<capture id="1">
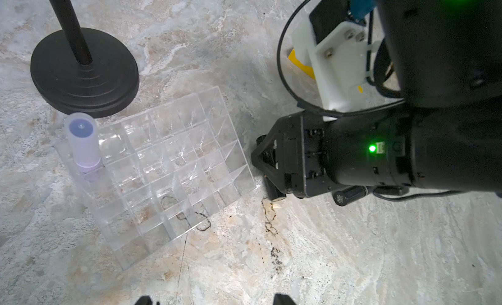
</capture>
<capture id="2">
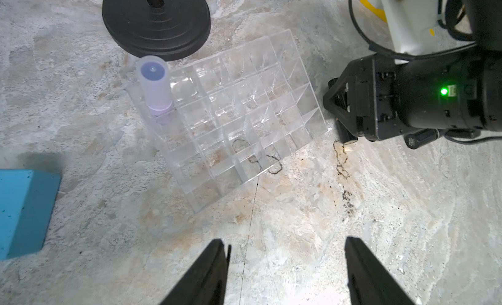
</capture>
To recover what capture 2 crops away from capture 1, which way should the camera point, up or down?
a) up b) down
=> a
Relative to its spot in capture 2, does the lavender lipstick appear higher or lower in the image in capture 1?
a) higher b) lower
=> b
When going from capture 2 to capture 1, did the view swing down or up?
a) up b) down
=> a
